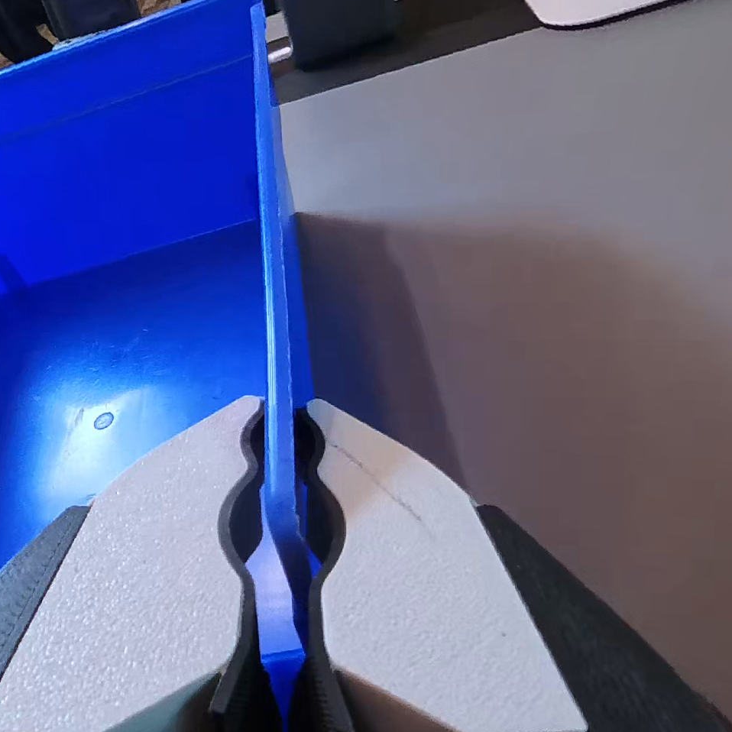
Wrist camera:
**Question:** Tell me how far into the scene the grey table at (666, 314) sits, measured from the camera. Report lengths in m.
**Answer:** Around 0.244 m.

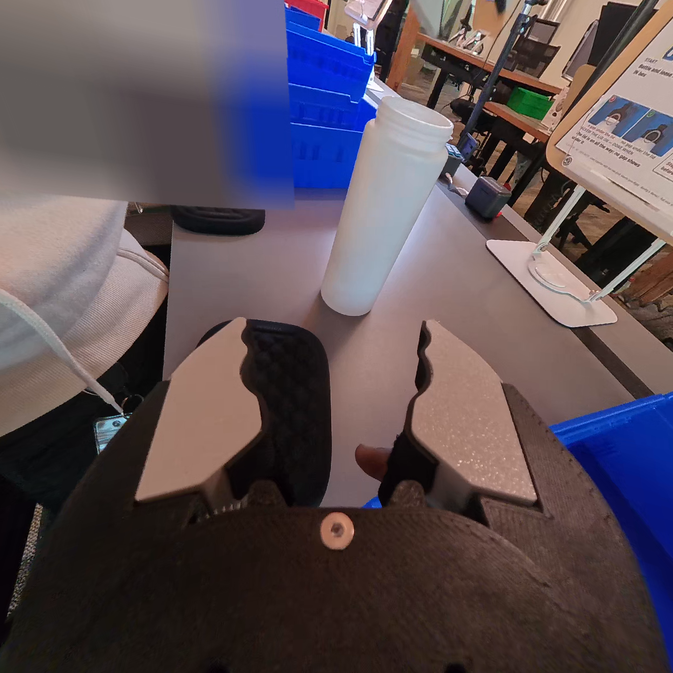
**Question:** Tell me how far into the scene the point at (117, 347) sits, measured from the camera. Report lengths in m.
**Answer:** Around 0.264 m.

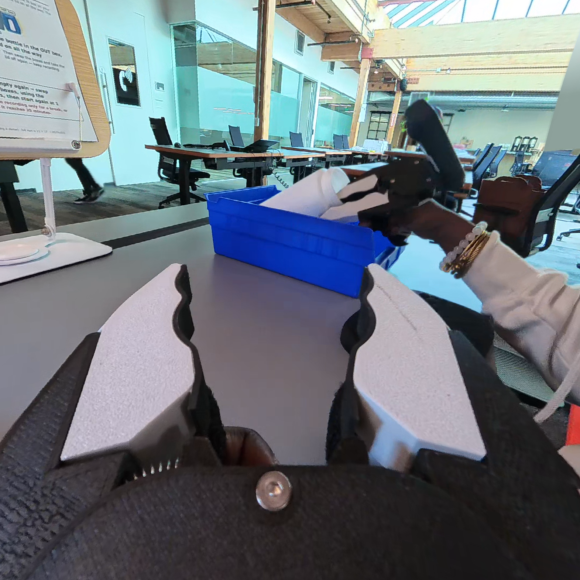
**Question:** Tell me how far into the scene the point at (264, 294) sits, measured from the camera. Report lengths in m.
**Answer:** Around 0.401 m.

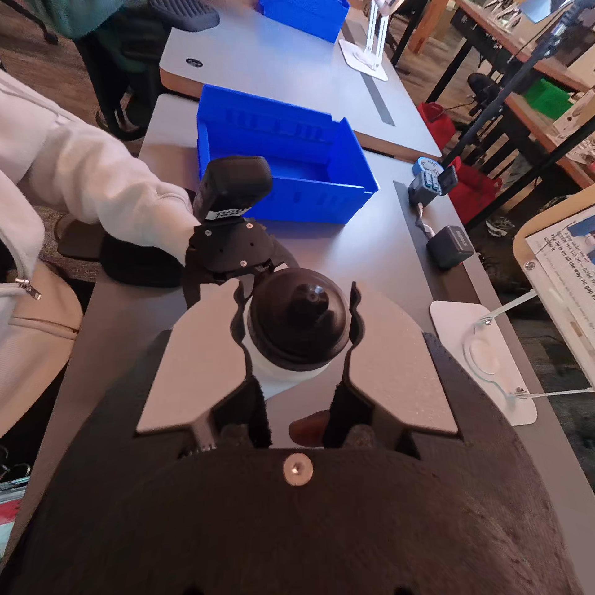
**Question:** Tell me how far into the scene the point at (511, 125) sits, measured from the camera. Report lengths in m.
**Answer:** Around 1.642 m.

